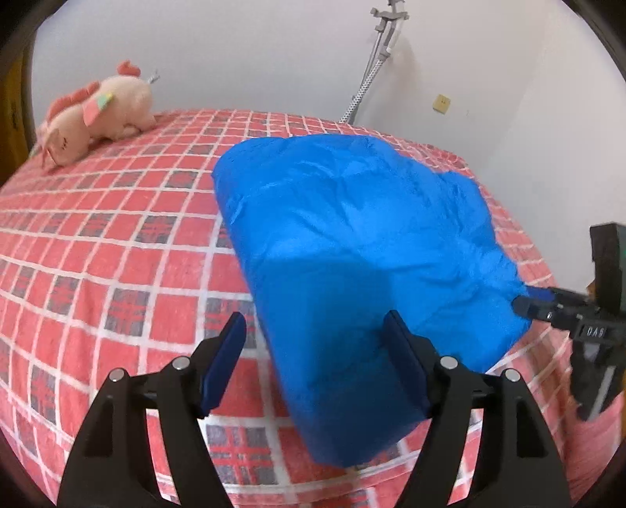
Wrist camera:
Compute the depth of the bright blue garment at (352, 250) in camera coordinates. Use mm. No need to be exact. Reply in plain English.
The camera is 144 millimetres from the bright blue garment at (352, 250).
Locate a grey stand with one point.
(376, 59)
Are the camera and the spot at pixel (319, 426) less than 40 millimetres apart? (yes/no)
no
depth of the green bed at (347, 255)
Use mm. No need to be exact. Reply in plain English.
This image doesn't seem to have a green bed in it.
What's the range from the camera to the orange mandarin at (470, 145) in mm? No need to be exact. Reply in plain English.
This image doesn't seem to have an orange mandarin in it.
